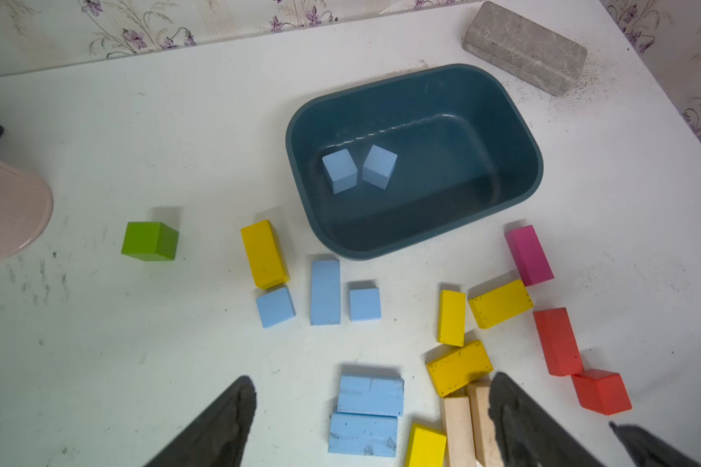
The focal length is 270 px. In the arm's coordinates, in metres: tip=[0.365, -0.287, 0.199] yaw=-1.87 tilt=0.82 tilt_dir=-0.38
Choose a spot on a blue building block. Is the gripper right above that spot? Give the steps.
Blue building block: at (339, 163)
Spot straight below the gripper: (358, 356)
Gap right in the picture ≈ -0.025 m
Gap up in the picture ≈ 0.182 m
Picture right, in the arm's axes = (cos(yaw), sin(yaw)) = (cos(-1.87), sin(-1.87)) = (-0.295, -0.956)
Picture up, in the arm's axes = (-sin(yaw), cos(yaw)) = (0.956, -0.295)
Move = gap right × picture right + gap up × picture up = -0.025 × (-0.295, -0.956) + 0.182 × (0.956, -0.295) = (0.181, -0.030) m
Target = tip + move = (0.365, -0.287) + (0.181, -0.030) = (0.546, -0.317) m
Length of the move = √(0.181² + (-0.030)²) = 0.183 m
Lined up (within 0.02 m)? 0.183 ≥ 0.02, so no
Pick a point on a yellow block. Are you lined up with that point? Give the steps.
Yellow block: at (263, 252)
Spot straight below the gripper: (358, 356)
Gap right in the picture ≈ -0.093 m
Gap up in the picture ≈ 0.088 m
Picture right, in the arm's axes = (cos(yaw), sin(yaw)) = (cos(-1.87), sin(-1.87)) = (-0.295, -0.956)
Picture up, in the arm's axes = (-sin(yaw), cos(yaw)) = (0.956, -0.295)
Move = gap right × picture right + gap up × picture up = -0.093 × (-0.295, -0.956) + 0.088 × (0.956, -0.295) = (0.112, 0.063) m
Target = tip + move = (0.365, -0.287) + (0.112, 0.063) = (0.477, -0.224) m
Length of the move = √(0.112² + 0.063²) = 0.129 m
Lined up (within 0.02 m)? 0.129 ≥ 0.02, so no
